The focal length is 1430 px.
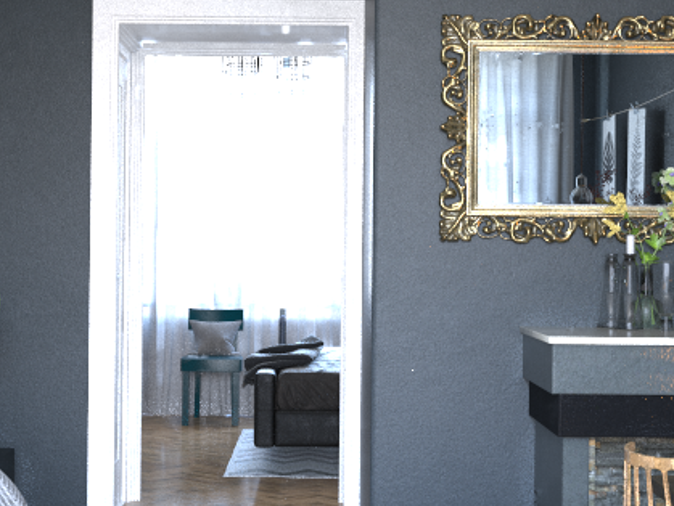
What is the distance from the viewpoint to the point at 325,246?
1055 centimetres

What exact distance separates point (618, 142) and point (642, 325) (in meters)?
0.64

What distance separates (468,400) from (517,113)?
3.25 ft

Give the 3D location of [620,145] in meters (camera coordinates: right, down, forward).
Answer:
(0.96, -0.37, 4.85)

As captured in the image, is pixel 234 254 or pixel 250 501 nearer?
pixel 250 501

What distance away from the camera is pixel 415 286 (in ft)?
16.0

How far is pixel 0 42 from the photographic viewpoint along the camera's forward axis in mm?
5978

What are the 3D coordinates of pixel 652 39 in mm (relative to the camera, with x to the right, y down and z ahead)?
(1070, -727, 4862)

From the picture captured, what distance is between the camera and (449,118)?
15.8ft

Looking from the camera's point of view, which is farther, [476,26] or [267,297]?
[267,297]

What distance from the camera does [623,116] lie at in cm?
486

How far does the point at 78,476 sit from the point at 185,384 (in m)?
3.94

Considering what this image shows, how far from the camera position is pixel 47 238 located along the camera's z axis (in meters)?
5.98

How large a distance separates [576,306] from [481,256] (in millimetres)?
365

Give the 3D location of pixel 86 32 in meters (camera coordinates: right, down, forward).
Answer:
(-1.06, -0.93, 5.98)

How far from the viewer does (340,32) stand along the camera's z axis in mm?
6563

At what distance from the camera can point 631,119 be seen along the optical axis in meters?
4.85

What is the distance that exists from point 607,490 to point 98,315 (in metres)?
2.27

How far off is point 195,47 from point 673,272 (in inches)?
121

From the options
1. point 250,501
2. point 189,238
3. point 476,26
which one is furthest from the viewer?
point 189,238

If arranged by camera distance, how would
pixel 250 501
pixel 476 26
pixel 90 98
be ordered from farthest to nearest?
pixel 250 501 → pixel 90 98 → pixel 476 26

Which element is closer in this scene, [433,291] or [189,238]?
[433,291]

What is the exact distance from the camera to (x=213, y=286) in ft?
34.6
